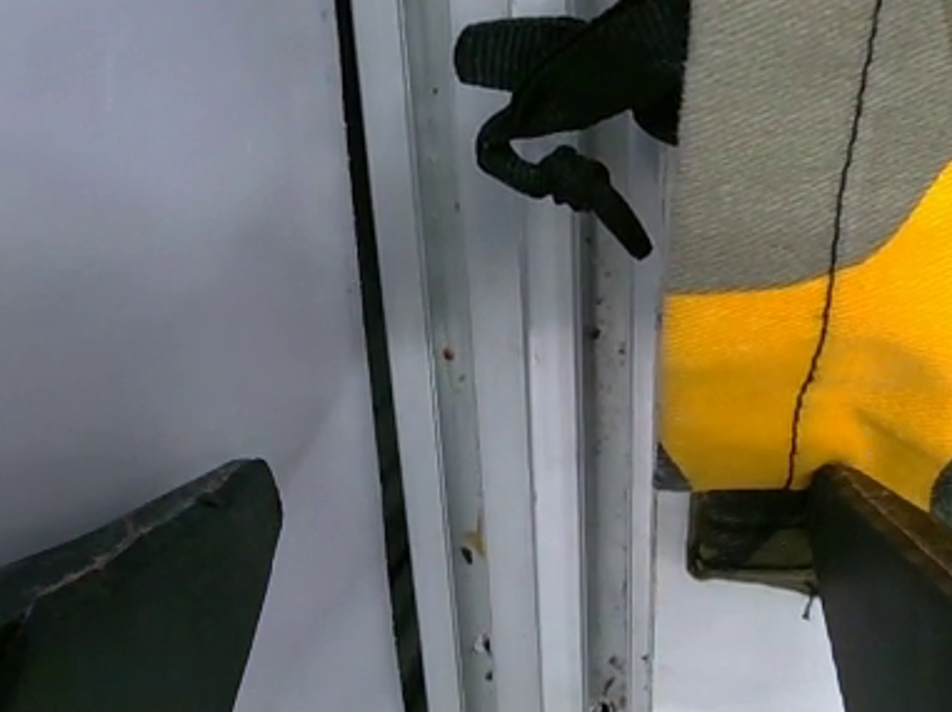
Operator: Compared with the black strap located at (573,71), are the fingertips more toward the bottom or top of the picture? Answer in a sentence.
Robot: The fingertips are nearer the bottom of the picture than the black strap located at (573,71).
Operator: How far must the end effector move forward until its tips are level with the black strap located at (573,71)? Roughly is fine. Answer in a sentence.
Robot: For the fingertips to be even with the black strap located at (573,71), the arm must advance 38 mm.
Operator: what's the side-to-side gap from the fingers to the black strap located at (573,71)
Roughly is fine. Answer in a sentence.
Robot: The off-center distance of the black strap located at (573,71) from the gripper centerline is 5 mm right.
